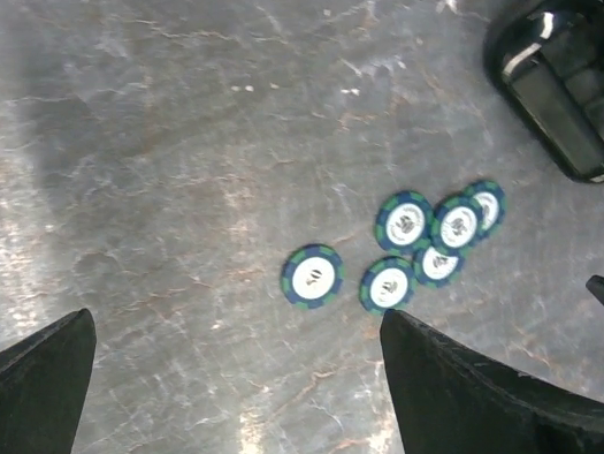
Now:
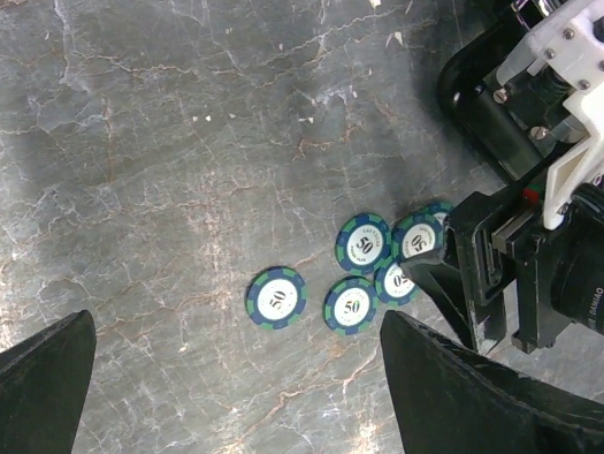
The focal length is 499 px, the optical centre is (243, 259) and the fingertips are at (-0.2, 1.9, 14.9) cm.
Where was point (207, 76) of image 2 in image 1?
[250, 43]
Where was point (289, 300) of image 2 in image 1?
[325, 279]
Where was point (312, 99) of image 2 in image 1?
[357, 70]
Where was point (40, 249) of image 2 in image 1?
[75, 221]
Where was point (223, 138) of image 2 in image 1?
[264, 110]
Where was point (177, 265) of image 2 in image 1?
[213, 241]
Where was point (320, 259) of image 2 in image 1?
[358, 238]
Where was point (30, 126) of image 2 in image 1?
[67, 93]
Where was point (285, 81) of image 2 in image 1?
[330, 49]
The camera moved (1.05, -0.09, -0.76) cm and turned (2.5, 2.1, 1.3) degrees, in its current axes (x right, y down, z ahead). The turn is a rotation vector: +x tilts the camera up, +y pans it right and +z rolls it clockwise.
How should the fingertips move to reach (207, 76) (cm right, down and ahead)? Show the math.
In image 1: (250, 43)
Lens distortion: small
Corrected for the turn = (250, 43) rotated by (-2.5, -2.1, -1.3) degrees = (227, 68)
Parallax in x = 227 - 207 = 20 px
Pixels from centre = 227 - 243 = -16 px
Depth = (focal length * move right - pixels from centre * move ahead) / parallax = (499 * 1.05 - (-16) * (-0.76)) / 20 = (523.95 - 12.16) / 20 = 511.79 / 20 = 25.6 cm
Right of the camera = (x - centre x) * depth / focal length = (207 - 243) * 25.6 / 499 = -1.8 cm
Down from the camera = (y - centre y) * depth / focal length = (76 - 259) * 25.6 / 499 = -9.4 cm
From the fingertips = (right, down, depth) - fingertips = (-1.8, -9.4, 25.6) - (-0.2, 1.9, 14.9) = (-1.6, -11.3, 10.7) cm
Would the fingertips close on that exact spot? no
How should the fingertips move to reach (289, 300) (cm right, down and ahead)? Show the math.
In image 1: (325, 279)
Lens distortion: small
Corrected for the turn = (325, 279) rotated by (-2.5, -2.1, -1.3) degrees = (307, 299)
Parallax in x = 307 - 289 = 18 px
Pixels from centre = 307 - 243 = 64 px
Depth = (focal length * move right - pixels from centre * move ahead) / parallax = (499 * 1.05 - 64 * (-0.76)) / 18 = (523.95 - (-48.64)) / 18 = 572.59 / 18 = 31.8 cm
Right of the camera = (x - centre x) * depth / focal length = (289 - 243) * 31.8 / 499 = 2.9 cm
Down from the camera = (y - centre y) * depth / focal length = (300 - 259) * 31.8 / 499 = 2.6 cm
From the fingertips = (right, down, depth) - fingertips = (2.9, 2.6, 31.8) - (-0.2, 1.9, 14.9) = (3.1, 0.7, 16.9) cm
Would the fingertips close on that exact spot? no
